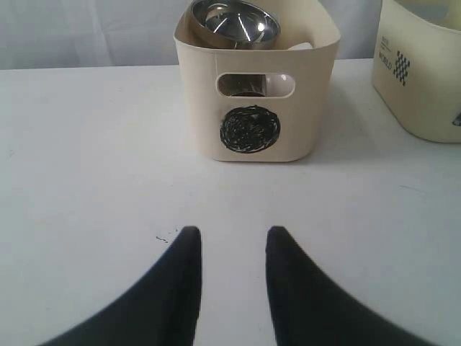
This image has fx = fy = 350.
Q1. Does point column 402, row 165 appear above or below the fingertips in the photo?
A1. Above.

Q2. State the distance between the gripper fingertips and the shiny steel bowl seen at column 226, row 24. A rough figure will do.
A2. 42 cm.

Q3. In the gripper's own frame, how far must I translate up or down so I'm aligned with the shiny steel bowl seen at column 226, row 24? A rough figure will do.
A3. 7 cm up.

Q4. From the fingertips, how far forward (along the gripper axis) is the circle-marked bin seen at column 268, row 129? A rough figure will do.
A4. 27 cm.

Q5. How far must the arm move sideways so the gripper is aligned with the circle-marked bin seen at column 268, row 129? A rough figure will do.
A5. 4 cm right.

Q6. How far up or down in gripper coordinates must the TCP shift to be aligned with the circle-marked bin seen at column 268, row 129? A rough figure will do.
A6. 4 cm down.

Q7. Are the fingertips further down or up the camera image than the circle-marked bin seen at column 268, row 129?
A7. Down.

